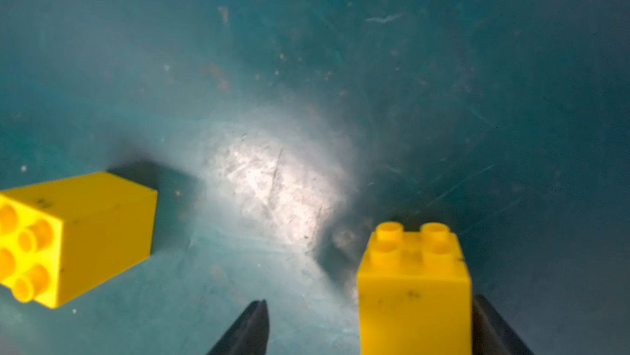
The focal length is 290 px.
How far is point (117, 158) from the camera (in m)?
0.136
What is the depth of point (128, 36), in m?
0.129
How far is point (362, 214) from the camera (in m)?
0.116
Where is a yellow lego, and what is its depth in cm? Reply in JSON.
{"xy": [67, 230], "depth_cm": 9.7}
